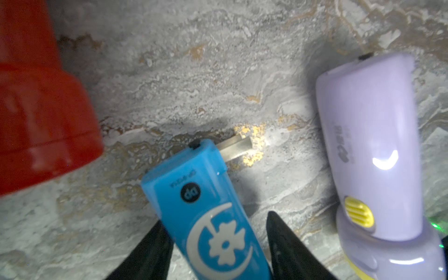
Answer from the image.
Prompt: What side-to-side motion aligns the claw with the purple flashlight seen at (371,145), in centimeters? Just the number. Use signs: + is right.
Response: 7.1

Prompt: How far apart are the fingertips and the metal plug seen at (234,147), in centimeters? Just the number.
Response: 4.4

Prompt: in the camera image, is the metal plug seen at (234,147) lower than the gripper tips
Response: no

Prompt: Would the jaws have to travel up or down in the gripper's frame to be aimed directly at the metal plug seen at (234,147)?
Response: up

